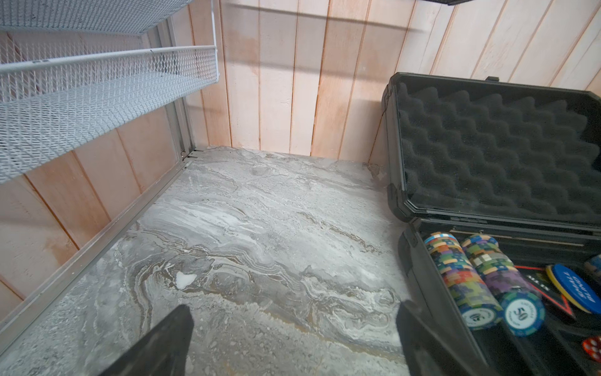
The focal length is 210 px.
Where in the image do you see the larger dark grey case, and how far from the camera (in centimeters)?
(494,147), 30.5 centimeters

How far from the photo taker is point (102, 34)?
0.243 metres

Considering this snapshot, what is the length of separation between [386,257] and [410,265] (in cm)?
3.8

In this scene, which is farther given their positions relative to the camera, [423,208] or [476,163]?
[476,163]

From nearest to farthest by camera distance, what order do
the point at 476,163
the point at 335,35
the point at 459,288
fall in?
the point at 459,288 → the point at 476,163 → the point at 335,35

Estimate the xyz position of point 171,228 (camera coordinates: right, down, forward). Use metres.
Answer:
(-0.162, 0.044, 0.274)

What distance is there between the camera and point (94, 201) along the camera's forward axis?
277 millimetres

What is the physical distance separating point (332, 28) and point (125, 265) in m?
0.425

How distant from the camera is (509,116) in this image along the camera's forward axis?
1.044 feet

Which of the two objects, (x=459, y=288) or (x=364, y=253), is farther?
(x=364, y=253)

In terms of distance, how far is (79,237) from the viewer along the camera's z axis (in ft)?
0.873

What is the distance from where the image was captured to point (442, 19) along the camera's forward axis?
0.334 m

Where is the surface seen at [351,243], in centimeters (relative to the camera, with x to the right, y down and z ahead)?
(7.3, 6.2, 27.6)

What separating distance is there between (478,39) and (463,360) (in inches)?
18.67

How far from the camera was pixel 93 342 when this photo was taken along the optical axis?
172 millimetres

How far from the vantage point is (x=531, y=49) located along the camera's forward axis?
35.0 centimetres

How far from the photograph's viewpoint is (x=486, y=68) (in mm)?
367

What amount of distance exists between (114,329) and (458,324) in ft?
0.921
